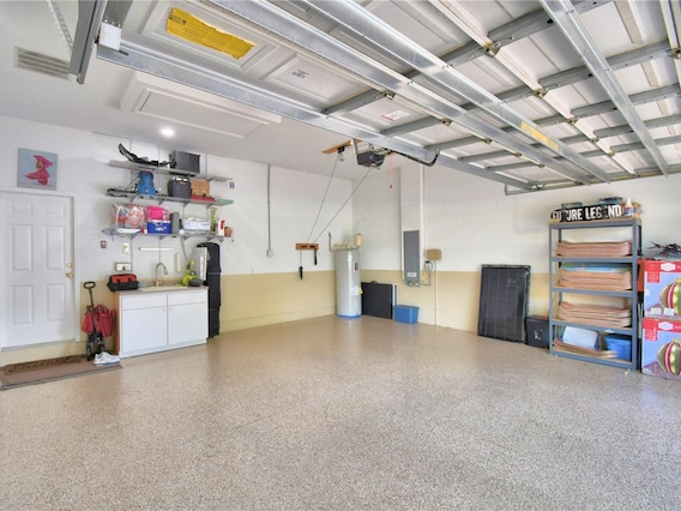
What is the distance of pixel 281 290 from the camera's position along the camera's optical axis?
277 inches

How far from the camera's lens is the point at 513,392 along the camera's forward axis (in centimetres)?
352

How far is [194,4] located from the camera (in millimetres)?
1649

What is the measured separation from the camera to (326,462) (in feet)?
7.57

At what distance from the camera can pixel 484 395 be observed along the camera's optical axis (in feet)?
11.3

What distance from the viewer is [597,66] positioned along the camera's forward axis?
2.08 m

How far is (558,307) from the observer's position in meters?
5.29

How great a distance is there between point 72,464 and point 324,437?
66.1 inches

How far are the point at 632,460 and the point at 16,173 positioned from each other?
6.72 metres

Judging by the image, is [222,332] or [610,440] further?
[222,332]

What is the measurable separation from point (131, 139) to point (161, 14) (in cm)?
400

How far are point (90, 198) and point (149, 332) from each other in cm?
206

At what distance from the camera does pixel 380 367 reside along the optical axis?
4239 mm

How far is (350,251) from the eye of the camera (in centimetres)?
757

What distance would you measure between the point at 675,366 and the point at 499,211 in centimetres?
293

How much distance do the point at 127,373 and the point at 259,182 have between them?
394cm

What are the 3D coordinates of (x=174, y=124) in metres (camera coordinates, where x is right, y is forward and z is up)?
(-2.12, 4.40, 1.67)

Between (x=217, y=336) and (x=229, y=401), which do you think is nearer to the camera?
(x=229, y=401)

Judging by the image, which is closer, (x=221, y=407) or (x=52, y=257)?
(x=221, y=407)

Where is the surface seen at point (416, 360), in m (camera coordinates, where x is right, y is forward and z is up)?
(0.95, 4.55, -1.33)

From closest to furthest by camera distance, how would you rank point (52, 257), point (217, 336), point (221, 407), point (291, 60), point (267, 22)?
point (267, 22)
point (291, 60)
point (221, 407)
point (52, 257)
point (217, 336)

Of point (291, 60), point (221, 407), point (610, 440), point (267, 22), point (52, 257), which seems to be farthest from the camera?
point (52, 257)

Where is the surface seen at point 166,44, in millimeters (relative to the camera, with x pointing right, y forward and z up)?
(-1012, 1999, 1217)
